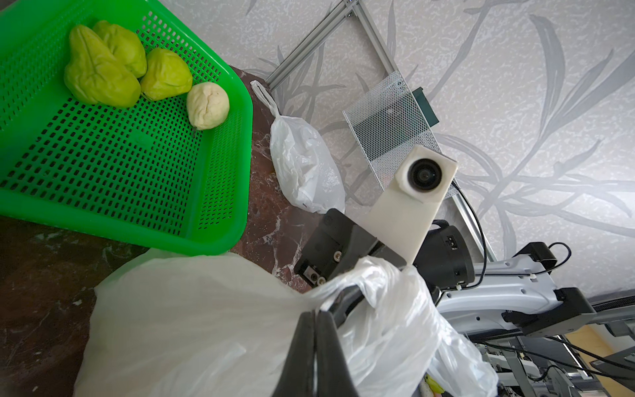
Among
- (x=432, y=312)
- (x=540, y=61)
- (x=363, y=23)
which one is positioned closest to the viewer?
(x=432, y=312)

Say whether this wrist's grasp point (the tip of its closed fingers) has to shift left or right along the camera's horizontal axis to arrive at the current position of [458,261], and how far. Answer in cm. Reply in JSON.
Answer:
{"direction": "right", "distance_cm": 13.7}

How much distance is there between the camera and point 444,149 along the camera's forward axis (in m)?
0.67

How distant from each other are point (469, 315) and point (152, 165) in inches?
22.16

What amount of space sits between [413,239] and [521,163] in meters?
0.67

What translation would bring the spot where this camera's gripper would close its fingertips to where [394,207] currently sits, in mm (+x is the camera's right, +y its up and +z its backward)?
(60, 43, -77)

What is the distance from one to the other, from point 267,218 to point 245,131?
0.19 meters

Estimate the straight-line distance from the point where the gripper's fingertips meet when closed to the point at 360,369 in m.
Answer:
0.04

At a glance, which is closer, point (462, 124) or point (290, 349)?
point (290, 349)

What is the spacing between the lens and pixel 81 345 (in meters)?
0.22

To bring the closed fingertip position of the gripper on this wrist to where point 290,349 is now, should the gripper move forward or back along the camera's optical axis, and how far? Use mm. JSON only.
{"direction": "back", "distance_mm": 23}

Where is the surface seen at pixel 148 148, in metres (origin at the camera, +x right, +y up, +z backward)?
(-0.262, 0.072, -0.347)

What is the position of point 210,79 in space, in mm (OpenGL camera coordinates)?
(-215, 224, -452)

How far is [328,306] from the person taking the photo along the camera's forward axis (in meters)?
0.11

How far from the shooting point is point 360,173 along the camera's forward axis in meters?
0.79

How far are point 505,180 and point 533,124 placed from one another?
0.477 feet

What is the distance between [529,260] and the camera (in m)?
0.30

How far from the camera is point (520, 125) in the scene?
0.59 metres

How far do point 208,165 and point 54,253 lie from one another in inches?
8.88

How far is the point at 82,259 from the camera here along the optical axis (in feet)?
0.80

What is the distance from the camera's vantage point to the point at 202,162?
414mm

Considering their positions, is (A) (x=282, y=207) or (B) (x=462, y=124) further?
(B) (x=462, y=124)

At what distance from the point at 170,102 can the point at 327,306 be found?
0.47 metres

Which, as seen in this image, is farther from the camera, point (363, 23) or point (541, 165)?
point (363, 23)

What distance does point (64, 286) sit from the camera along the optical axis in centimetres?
22.5

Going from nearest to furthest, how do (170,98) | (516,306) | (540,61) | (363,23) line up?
(516,306) → (170,98) → (540,61) → (363,23)

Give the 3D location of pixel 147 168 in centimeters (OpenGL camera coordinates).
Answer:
(-25.3, 4.1, -33.3)
